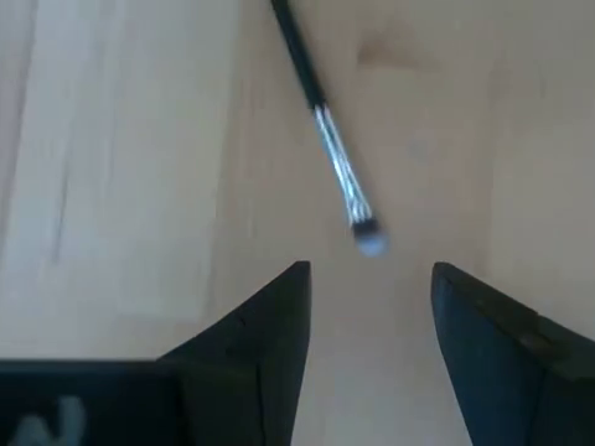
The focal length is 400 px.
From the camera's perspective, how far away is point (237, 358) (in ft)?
0.202

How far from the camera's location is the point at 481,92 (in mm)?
123

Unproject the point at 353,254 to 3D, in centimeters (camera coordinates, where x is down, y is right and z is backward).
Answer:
(1.0, 1.8, -12.9)

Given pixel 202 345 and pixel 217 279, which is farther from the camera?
pixel 217 279

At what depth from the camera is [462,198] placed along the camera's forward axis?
0.121 meters

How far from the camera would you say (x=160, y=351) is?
14.5 centimetres

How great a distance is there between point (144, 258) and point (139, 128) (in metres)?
0.049

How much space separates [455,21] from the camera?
127mm

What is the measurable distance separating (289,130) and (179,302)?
71 mm

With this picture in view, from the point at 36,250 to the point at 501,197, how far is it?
0.170m

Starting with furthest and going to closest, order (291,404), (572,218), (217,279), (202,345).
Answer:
(217,279)
(572,218)
(291,404)
(202,345)

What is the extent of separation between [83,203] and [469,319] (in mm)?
144

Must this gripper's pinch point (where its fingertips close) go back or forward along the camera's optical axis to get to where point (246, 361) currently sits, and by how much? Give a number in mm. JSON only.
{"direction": "back", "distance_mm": 47}

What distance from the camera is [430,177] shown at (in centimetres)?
12.5

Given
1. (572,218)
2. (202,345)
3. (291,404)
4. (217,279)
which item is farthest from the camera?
(217,279)

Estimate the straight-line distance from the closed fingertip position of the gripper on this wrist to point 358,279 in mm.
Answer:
20

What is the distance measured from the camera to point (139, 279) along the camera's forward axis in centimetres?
15.1

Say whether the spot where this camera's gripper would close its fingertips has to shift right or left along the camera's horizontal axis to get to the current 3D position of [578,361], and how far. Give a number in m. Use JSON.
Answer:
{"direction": "right", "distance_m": 0.022}

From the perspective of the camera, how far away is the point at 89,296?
0.156m

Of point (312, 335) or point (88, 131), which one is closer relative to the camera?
point (312, 335)

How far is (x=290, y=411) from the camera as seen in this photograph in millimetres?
87

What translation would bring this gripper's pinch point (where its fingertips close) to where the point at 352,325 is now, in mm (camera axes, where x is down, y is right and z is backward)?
(14, -3, -19)

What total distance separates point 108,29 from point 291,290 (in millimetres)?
141

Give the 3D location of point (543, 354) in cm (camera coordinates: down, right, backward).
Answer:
(2.1, 3.8, -5.9)

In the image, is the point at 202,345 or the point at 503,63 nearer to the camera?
the point at 202,345

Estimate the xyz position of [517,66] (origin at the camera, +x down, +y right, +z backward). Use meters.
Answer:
(-0.049, 0.069, -0.120)
